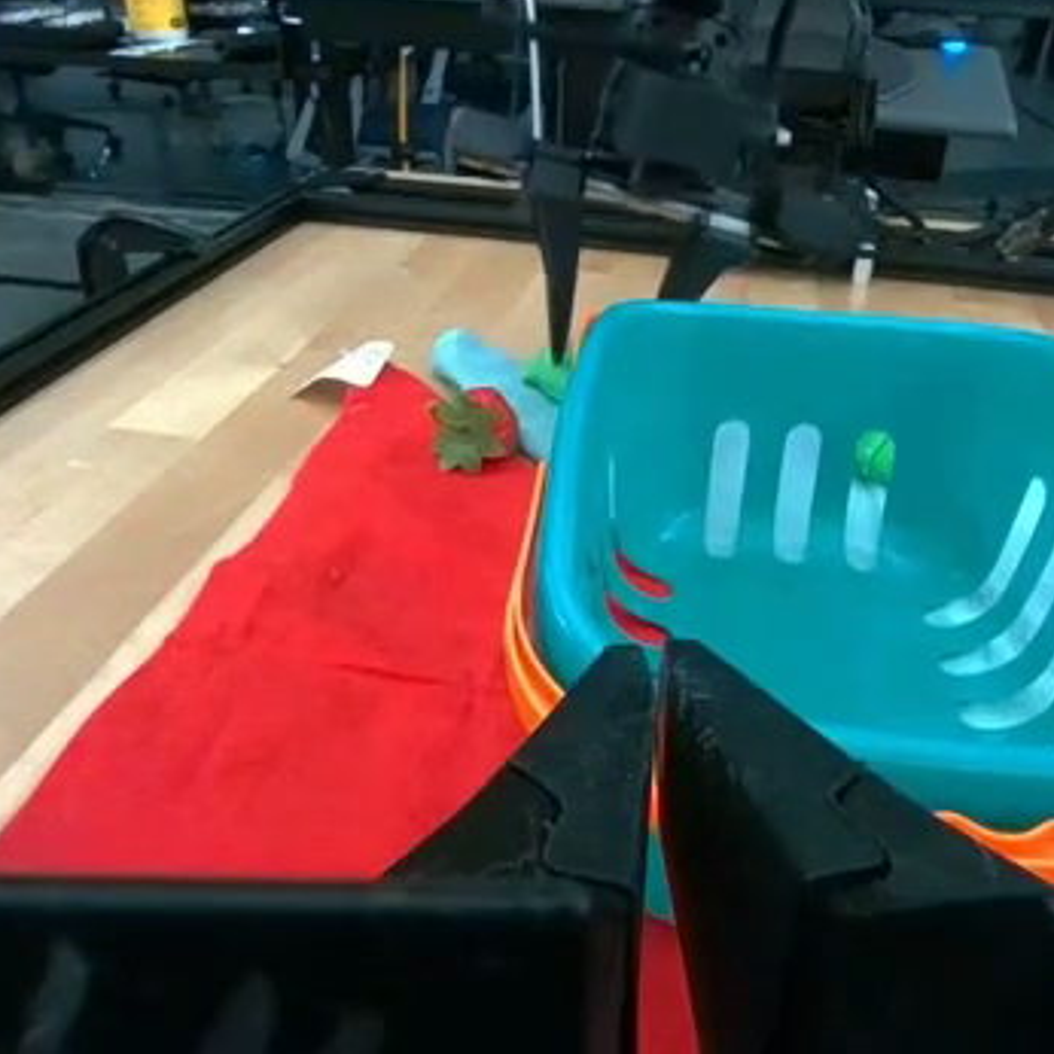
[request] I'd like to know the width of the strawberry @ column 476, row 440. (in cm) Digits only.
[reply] 3.4
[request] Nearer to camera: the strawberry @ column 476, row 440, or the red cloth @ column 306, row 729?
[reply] red cloth
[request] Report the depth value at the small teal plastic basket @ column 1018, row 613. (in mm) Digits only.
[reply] 320
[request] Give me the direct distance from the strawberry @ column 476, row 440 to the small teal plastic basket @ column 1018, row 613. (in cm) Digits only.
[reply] 21.8
